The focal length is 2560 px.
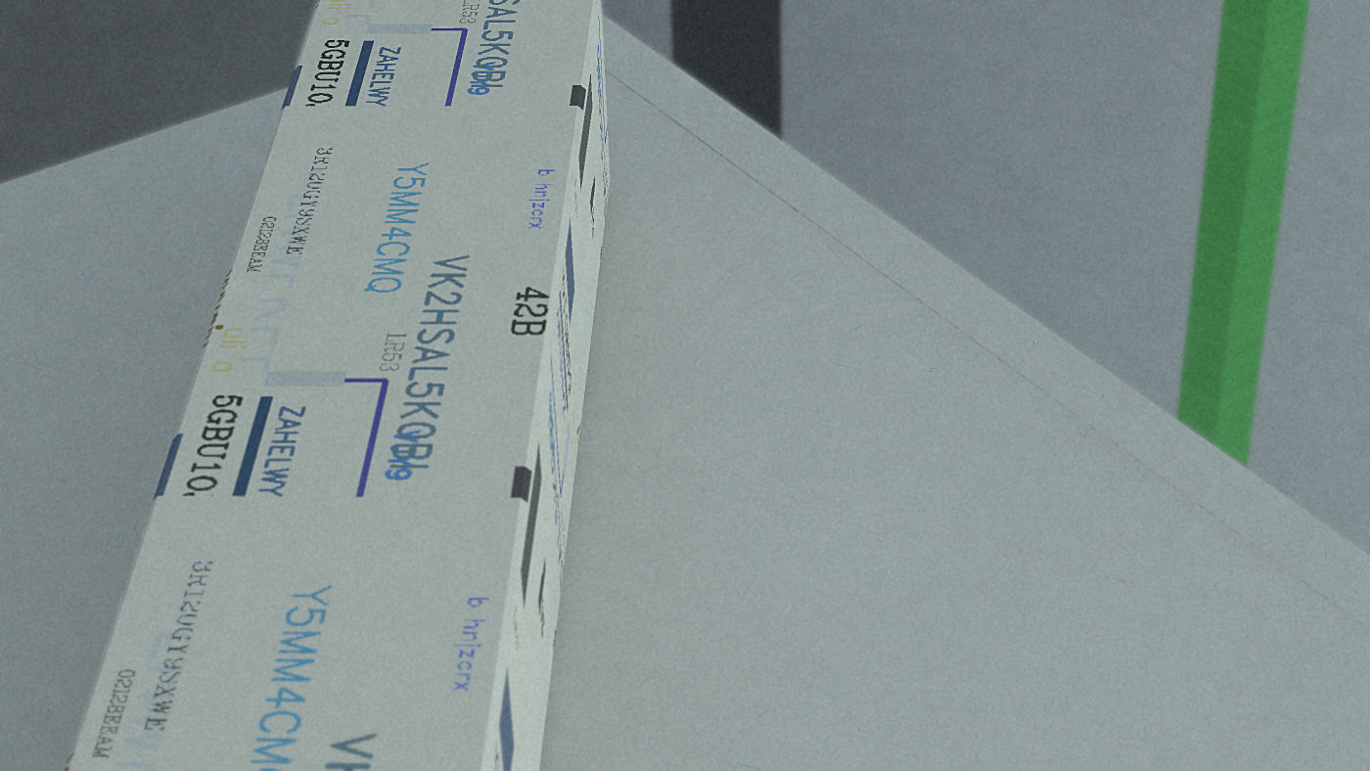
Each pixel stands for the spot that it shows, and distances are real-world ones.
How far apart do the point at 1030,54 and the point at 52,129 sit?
1.043 metres

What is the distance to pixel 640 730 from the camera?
0.323m

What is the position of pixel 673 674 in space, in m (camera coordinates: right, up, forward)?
(-0.001, -0.037, 0.331)

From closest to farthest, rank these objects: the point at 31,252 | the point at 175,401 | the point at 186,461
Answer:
the point at 186,461
the point at 175,401
the point at 31,252

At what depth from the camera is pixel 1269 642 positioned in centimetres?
33.4

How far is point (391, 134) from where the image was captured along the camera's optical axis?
1.215ft

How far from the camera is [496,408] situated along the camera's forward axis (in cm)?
31.6

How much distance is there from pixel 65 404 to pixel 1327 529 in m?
0.184

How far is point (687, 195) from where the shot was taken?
1.394 feet

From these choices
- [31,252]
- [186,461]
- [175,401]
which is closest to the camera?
[186,461]

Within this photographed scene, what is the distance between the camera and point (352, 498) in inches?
11.92

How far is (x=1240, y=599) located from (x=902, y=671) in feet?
0.156

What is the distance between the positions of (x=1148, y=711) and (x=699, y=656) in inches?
2.29

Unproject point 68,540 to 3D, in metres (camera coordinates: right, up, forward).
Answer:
(-0.086, -0.022, 0.356)

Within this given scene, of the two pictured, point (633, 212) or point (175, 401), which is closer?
point (175, 401)

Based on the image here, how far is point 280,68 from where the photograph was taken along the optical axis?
2.774 m

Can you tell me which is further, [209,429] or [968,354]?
[968,354]

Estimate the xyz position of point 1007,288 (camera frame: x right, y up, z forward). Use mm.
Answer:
(303, 91, 2402)

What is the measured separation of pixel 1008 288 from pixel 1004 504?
206.3 centimetres

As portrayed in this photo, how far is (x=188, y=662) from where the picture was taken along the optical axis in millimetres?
280

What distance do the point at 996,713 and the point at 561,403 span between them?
7.1cm

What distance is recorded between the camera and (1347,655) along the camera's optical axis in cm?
33.1
